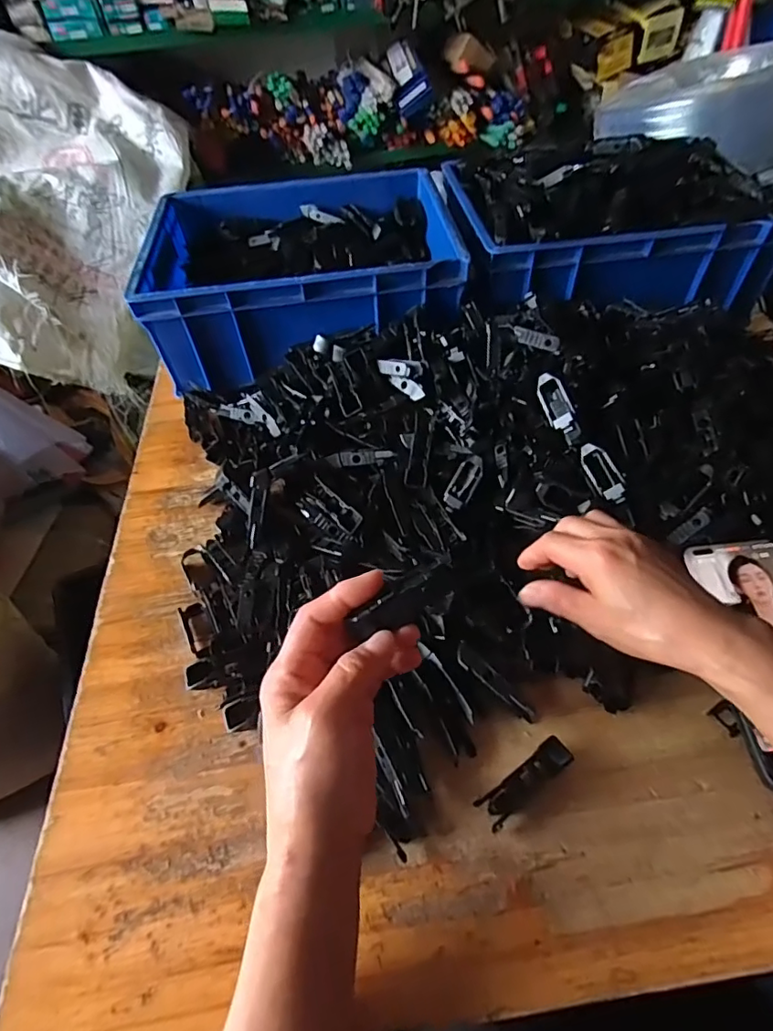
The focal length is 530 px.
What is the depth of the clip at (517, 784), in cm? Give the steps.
Opposite edges: (488, 814), (563, 744)
True size ≈ 6.4 cm
Size in the image = √((563 − 488)² + (814 − 744)²) = 103 px
Distance from the camera = focal length × true size ÷ size in the image = 530 × 6.4 ÷ 103 = 32.9 cm
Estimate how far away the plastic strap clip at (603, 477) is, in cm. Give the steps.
Opposite edges: (583, 445), (621, 502)
True size ≈ 5.3 cm
Size in the image = √((621 − 583)² + (502 − 445)²) = 69 px
Distance from the camera = focal length × true size ÷ size in the image = 530 × 5.3 ÷ 69 = 40.7 cm
